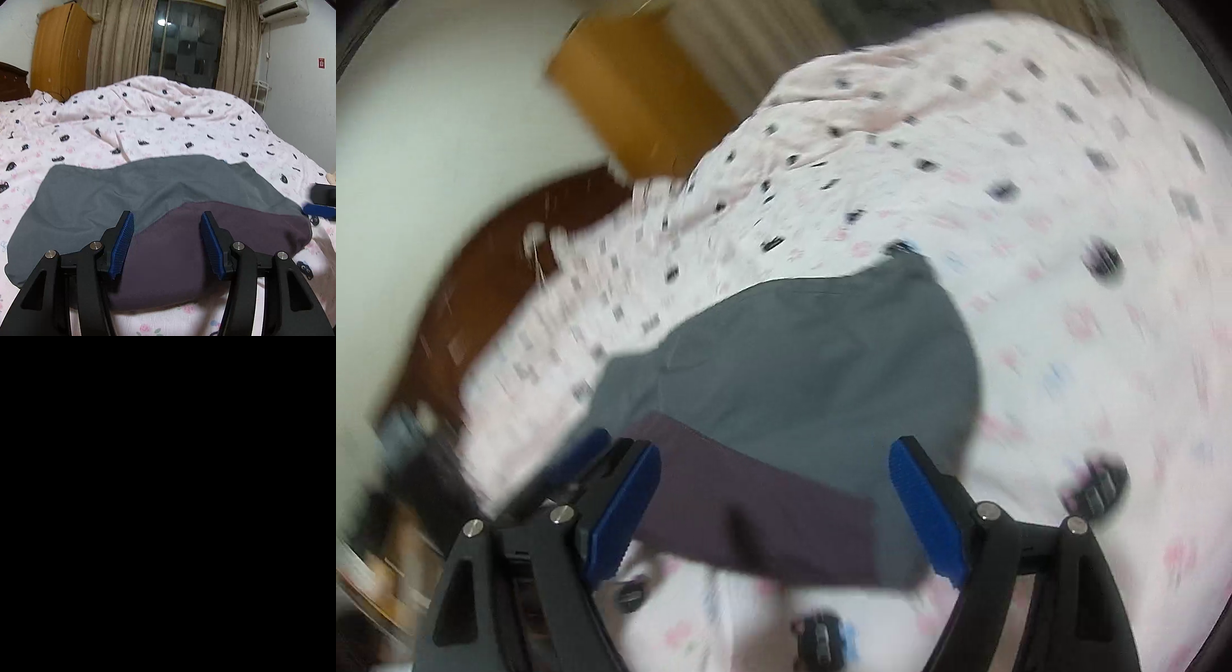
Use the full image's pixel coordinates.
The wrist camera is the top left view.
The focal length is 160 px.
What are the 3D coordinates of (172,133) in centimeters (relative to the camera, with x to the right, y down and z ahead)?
(1.5, -11.3, 50.5)

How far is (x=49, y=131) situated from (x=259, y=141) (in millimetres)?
838

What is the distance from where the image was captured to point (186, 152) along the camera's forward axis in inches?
15.14

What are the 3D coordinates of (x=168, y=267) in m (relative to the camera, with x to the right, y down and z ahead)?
(0.001, 0.068, 0.094)

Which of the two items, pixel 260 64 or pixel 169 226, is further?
pixel 260 64

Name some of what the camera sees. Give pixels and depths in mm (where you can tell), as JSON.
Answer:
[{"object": "pink bedspread", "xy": [165, 122], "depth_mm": 646}, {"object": "window", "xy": [186, 44]}, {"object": "folded garment", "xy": [154, 207]}]

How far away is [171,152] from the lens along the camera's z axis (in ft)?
1.252

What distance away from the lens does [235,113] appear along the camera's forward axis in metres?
0.782

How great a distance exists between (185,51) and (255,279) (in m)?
2.290

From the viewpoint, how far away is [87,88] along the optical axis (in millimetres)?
1738

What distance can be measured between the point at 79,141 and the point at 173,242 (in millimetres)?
403

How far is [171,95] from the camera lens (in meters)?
0.779

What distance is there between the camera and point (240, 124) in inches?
28.73

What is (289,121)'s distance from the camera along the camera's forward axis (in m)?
1.373

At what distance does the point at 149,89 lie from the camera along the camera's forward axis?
0.783 metres

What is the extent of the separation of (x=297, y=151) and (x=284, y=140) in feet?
3.928

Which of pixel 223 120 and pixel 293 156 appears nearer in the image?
pixel 293 156

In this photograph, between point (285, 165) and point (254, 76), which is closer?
point (285, 165)
